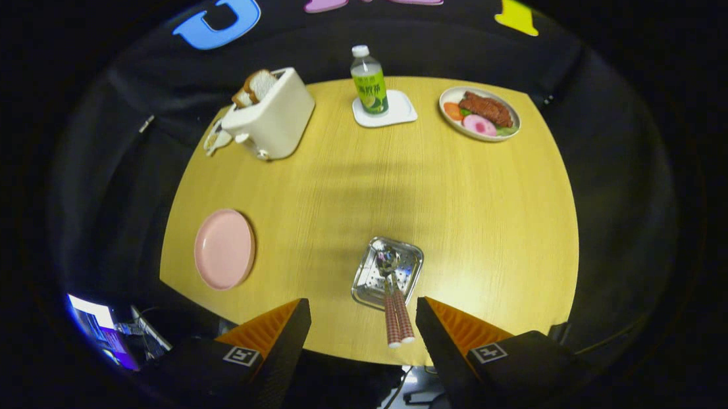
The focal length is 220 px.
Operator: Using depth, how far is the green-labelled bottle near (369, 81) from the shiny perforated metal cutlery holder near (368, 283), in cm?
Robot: Around 41.2 centimetres.
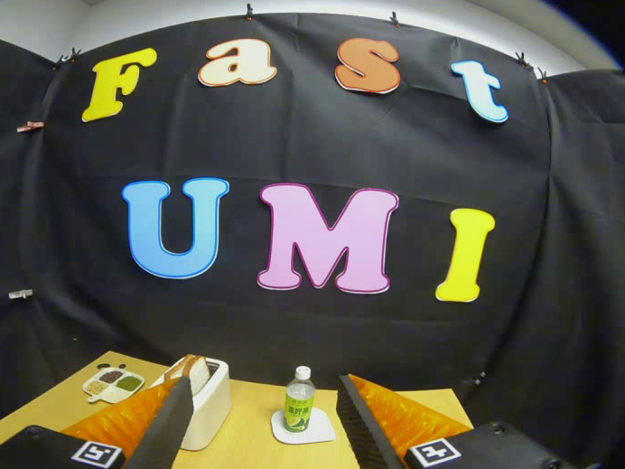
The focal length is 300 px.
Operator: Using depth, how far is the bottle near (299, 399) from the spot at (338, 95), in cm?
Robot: Around 86.8 centimetres.
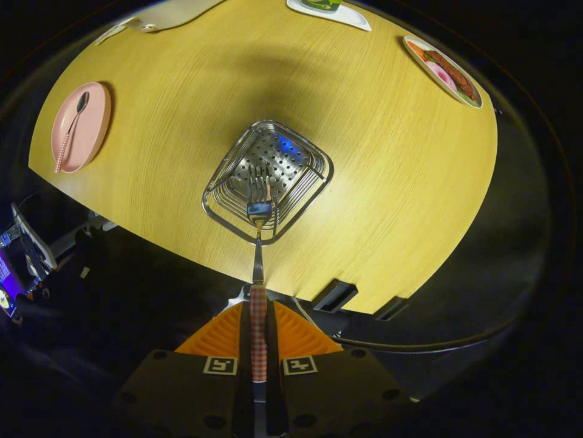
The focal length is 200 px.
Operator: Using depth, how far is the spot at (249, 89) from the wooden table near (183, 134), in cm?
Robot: Around 10.9 centimetres.
